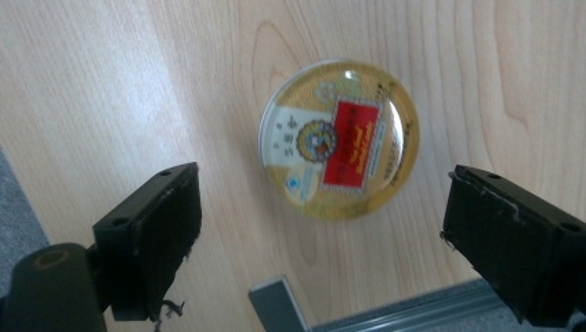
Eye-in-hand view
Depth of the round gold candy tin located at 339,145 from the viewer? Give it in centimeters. 12.8
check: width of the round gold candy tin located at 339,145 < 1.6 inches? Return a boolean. false
